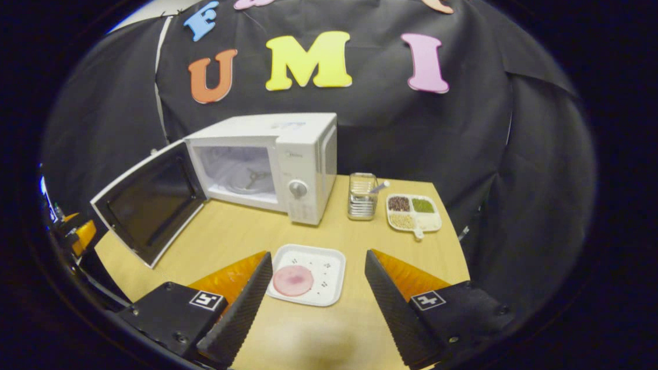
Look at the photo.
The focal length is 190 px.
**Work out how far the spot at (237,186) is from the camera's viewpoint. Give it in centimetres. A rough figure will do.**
54cm or so.

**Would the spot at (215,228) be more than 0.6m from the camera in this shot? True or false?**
False

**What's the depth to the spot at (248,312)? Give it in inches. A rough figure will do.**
About 3in.

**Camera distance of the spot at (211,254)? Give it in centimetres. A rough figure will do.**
It's roughly 36cm from the lens.

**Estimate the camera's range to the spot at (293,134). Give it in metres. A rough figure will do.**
Somewhere near 0.37m.

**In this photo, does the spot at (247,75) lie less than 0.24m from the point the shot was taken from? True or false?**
False

